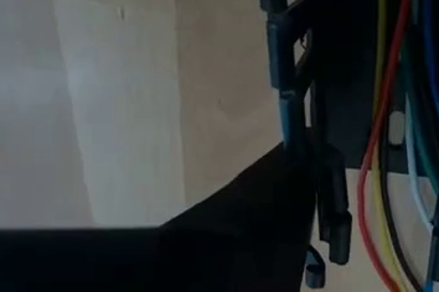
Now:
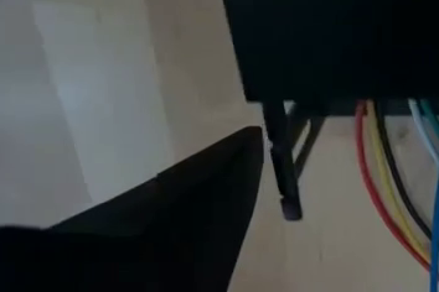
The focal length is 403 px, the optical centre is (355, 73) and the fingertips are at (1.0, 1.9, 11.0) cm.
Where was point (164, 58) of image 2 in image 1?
[186, 65]
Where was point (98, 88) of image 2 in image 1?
[111, 85]
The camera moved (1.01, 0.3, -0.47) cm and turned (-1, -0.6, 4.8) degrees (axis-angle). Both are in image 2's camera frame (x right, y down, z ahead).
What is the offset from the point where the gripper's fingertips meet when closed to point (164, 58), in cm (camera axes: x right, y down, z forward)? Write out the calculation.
In image 1: (186, 65)
Lens distortion: small
With the camera's turn undone = (186, 65) rotated by (1, 0.6, -4.8) degrees = (191, 72)
Disparity in x = 191 - 164 = 27 px
Pixels from centre = 191 - 355 = -164 px
Depth = (focal length * move right - pixels from centre * move ahead) / disparity = (403 * 1.01 - (-164) * (-0.47)) / 27 = (407.03 - 77.08) / 27 = 329.95 / 27 = 12.2 cm
Right of the camera = (x - centre x) * depth / focal length = (164 - 355) * 12.2 / 403 = -5.8 cm
Down from the camera = (y - centre y) * depth / focal length = (58 - 73) * 12.2 / 403 = -0.5 cm
Offset = (right, down, depth) - fingertips = (-5.8, -0.5, 12.2) - (1.0, 1.9, 11.0) = (-6.8, -2.4, 1.2) cm
Would the fingertips close on that exact spot? no
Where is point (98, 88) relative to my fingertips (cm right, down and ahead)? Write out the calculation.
In image 1: (111, 85)
Lens distortion: small
With the camera's turn undone = (111, 85) rotated by (1, 0.6, -4.8) degrees = (118, 98)
Disparity in x = 118 - 98 = 20 px
Pixels from centre = 118 - 355 = -237 px
Depth = (focal length * move right - pixels from centre * move ahead) / disparity = (403 * 1.01 - (-237) * (-0.47)) / 20 = (407.03 - 111.39) / 20 = 295.64 / 20 = 14.8 cm
Right of the camera = (x - centre x) * depth / focal length = (98 - 355) * 14.8 / 403 = -9.4 cm
Down from the camera = (y - centre y) * depth / focal length = (88 - 73) * 14.8 / 403 = 0.6 cm
Offset = (right, down, depth) - fingertips = (-9.4, 0.6, 14.8) - (1.0, 1.9, 11.0) = (-10.4, -1.3, 3.8) cm
Would the fingertips close on that exact spot? no
